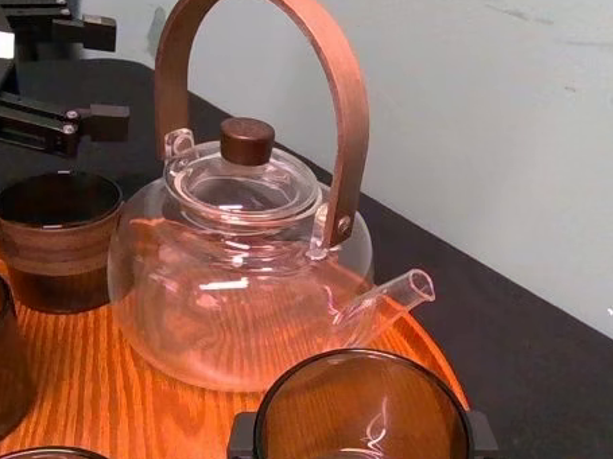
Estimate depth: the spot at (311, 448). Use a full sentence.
Relative to the camera, the spot at (311, 448) sits at a depth of 188 millimeters.
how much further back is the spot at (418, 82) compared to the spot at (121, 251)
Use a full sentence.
The extra depth of the spot at (418, 82) over the spot at (121, 251) is 162 millimeters.
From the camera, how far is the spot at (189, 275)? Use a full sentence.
The estimated depth of the spot at (189, 275) from the camera is 251 millimeters.
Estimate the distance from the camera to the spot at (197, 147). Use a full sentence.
The camera sees the spot at (197, 147) at a depth of 287 millimeters.
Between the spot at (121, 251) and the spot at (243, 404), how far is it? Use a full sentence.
The estimated distance from the spot at (121, 251) to the spot at (243, 404) is 99 millimeters.
